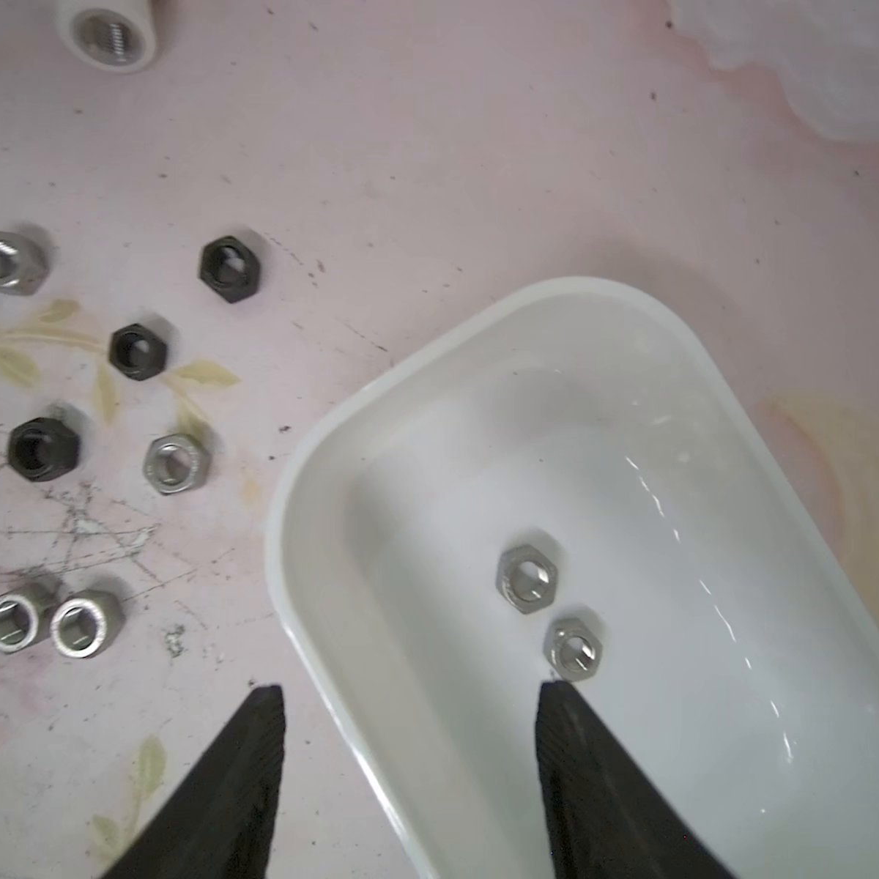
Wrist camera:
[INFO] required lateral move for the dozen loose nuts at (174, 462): left
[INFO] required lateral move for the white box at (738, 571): right
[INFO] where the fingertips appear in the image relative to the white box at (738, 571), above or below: below
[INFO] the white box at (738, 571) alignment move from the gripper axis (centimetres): 13.6 to the right and 5.1 down
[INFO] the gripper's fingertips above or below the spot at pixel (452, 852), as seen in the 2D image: above
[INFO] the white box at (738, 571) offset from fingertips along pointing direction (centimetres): 9.7
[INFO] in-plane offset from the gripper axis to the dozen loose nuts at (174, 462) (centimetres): 10.8 to the left and 2.5 down
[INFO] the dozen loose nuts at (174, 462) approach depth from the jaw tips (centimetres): 13.5
